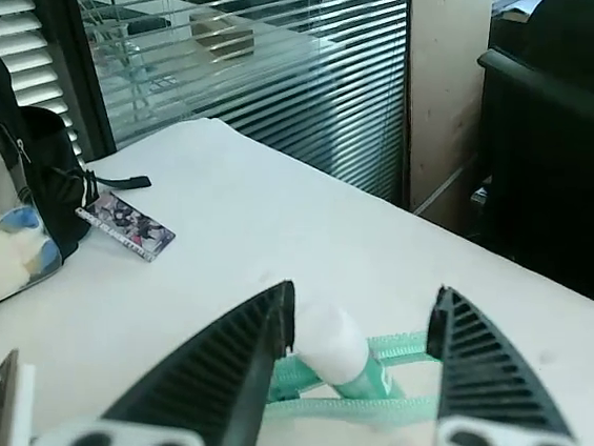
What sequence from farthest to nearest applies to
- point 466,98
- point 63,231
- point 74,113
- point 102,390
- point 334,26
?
point 466,98 > point 334,26 > point 74,113 > point 63,231 > point 102,390

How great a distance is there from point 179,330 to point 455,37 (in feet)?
3.445

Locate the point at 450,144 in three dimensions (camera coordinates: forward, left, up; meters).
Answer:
(1.445, -0.476, 0.243)

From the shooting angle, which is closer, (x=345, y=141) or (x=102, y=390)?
(x=102, y=390)

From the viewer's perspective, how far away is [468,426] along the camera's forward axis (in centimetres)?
7.8

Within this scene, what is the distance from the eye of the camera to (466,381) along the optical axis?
9.1cm

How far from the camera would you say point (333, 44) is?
97.5cm

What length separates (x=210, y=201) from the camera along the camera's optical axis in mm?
592

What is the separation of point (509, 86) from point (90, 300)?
54.8 cm

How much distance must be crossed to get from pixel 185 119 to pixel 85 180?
0.988 ft

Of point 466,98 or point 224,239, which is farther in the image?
point 466,98

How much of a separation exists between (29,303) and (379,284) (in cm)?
34.1

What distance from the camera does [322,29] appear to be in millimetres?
936

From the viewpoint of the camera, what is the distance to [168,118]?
0.788 meters

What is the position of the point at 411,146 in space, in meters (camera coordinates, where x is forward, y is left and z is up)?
(1.266, -0.310, 0.207)

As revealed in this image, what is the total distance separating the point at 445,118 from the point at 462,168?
1.026 feet

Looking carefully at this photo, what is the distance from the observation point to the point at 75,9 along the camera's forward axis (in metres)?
0.610

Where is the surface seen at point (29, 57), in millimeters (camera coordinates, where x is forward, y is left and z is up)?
(615, 336, 209)

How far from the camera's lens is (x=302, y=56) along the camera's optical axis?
0.934 metres

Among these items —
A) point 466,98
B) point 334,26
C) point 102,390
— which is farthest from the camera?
point 466,98

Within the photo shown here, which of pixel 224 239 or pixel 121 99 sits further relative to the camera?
pixel 121 99

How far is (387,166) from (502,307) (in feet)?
2.956

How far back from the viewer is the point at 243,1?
795 millimetres
